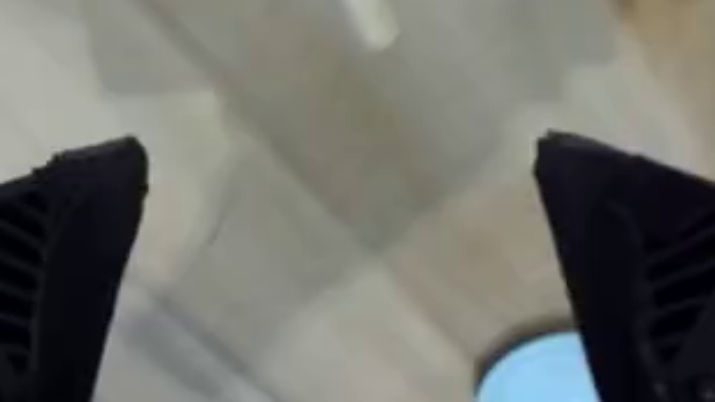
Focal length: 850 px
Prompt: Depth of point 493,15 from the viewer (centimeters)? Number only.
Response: 30.0

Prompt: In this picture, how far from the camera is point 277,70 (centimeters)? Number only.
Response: 30.3

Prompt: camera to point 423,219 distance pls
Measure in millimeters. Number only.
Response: 355

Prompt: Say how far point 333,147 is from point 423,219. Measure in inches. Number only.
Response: 2.1

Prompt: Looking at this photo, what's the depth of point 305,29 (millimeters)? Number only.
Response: 294

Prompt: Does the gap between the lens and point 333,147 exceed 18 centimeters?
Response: yes

